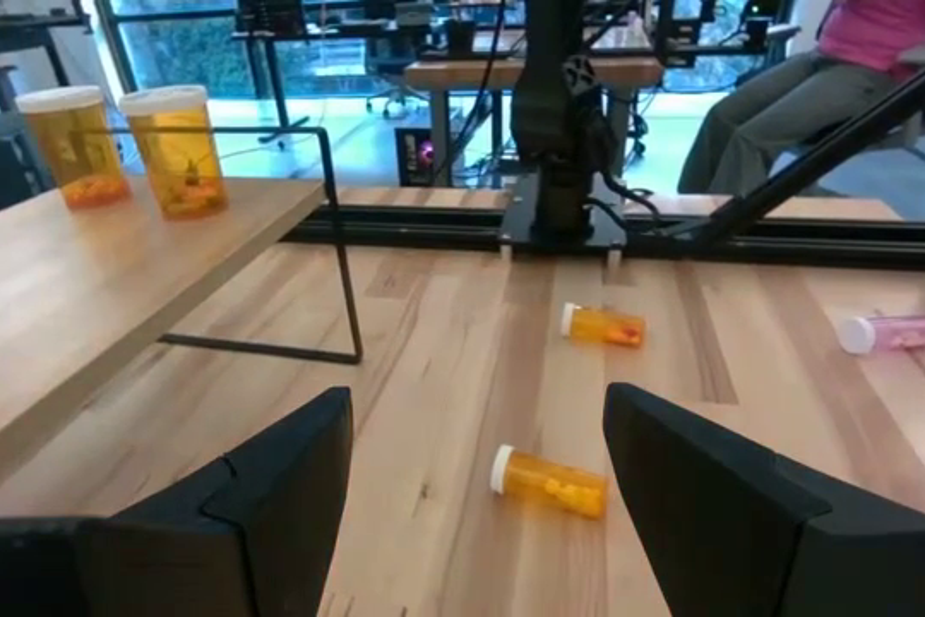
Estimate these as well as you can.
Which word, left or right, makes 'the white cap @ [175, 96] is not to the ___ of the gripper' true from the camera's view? right
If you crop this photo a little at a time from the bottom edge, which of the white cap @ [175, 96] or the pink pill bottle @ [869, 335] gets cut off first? the pink pill bottle
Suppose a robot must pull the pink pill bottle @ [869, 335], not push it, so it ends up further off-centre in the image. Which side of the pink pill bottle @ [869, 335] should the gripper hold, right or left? right
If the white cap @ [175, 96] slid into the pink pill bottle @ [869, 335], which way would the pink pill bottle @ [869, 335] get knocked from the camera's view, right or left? right
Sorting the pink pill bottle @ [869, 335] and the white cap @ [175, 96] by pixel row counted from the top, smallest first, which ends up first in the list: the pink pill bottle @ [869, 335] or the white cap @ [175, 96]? the white cap
